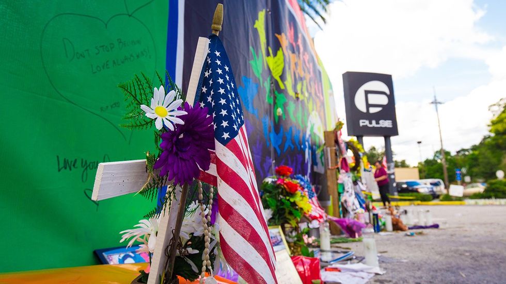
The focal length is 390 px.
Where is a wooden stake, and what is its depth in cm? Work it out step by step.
Position in the image: (176, 235)
Edges: (167, 282), (186, 183)
Size in the image = sqrt((186 - 167)^2 + (282 - 183)^2) = 101 px
True size: about 21.4 cm
Depth = focal length * true size / size in the image = 390 * 21.4 / 101 = 82.6 cm
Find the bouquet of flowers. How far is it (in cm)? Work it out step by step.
Position in the image: (287, 207)
Edges: (275, 168), (300, 254)
Size in the image = sqrt((300 - 275)^2 + (254 - 168)^2) = 90 px
True size: about 35.3 cm
Depth = focal length * true size / size in the image = 390 * 35.3 / 90 = 153.0 cm
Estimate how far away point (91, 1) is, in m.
1.025
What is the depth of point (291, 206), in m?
1.522
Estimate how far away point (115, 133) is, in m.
1.050
